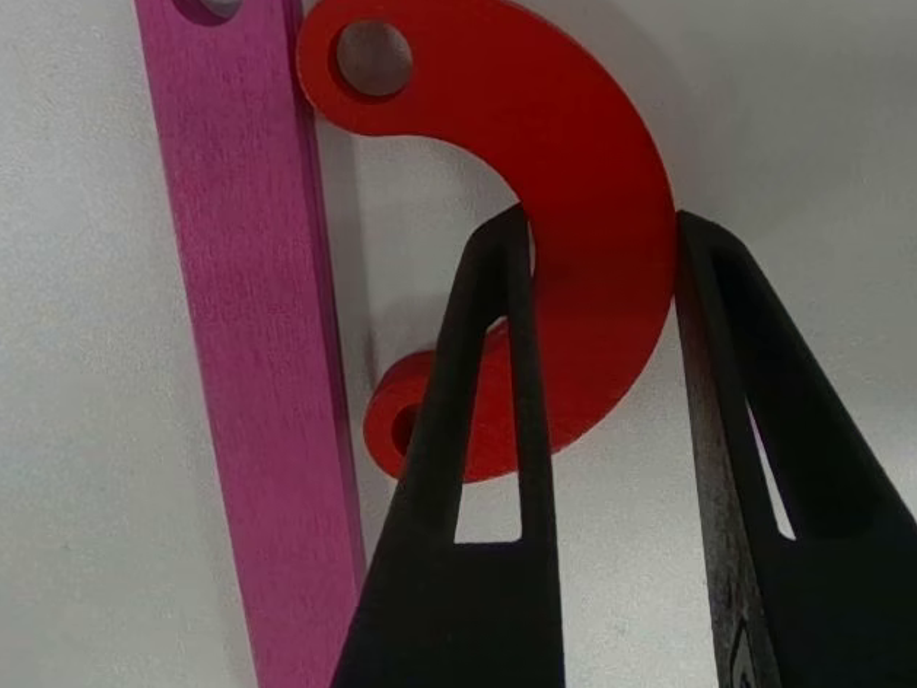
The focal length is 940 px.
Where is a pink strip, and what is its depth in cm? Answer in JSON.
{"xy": [219, 67], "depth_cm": 11.5}
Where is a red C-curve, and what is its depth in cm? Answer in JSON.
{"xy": [510, 92], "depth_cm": 11.1}
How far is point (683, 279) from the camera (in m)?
0.11
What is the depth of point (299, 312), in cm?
12.7
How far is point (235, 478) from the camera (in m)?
0.14
